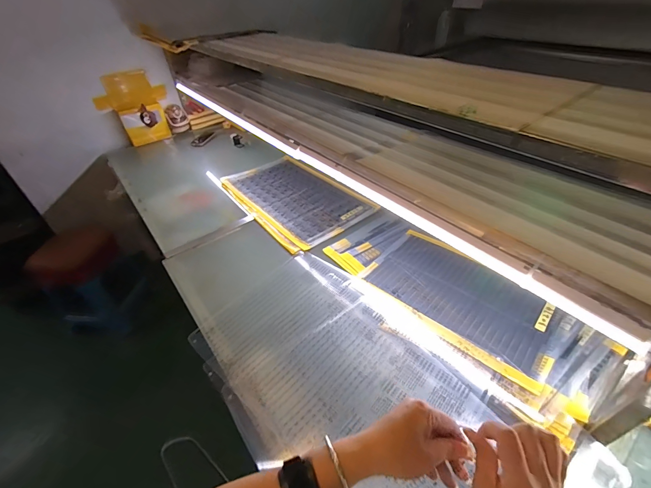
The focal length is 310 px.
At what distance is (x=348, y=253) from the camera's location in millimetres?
1020

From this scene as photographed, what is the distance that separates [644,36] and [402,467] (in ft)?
7.855

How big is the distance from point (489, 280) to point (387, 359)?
418mm

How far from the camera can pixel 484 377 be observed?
27.20 inches

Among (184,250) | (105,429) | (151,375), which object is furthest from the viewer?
(151,375)

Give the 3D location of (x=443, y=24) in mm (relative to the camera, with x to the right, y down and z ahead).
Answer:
(803, -1487, 2136)

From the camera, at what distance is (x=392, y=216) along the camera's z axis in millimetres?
1149

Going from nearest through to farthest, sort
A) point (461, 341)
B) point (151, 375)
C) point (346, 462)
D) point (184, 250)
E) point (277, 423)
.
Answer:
point (346, 462) < point (277, 423) < point (461, 341) < point (184, 250) < point (151, 375)

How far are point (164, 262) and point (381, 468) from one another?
2.989ft

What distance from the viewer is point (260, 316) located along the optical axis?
840mm

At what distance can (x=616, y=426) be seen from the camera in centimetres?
56.2

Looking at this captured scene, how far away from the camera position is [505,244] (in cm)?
57.8

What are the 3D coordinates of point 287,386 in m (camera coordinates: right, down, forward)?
(-0.084, 0.318, 0.702)

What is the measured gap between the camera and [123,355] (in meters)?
1.561

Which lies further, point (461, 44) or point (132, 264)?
point (461, 44)

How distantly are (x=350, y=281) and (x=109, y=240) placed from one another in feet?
4.421

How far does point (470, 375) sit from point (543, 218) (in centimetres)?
37.4

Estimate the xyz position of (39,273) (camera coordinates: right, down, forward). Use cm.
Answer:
(-128.4, 13.2, 141.3)

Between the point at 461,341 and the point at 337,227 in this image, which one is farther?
the point at 337,227

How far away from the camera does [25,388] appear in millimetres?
1380

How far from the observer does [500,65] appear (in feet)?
7.084

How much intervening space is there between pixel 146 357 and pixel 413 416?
5.425ft

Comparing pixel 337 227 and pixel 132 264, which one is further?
pixel 132 264
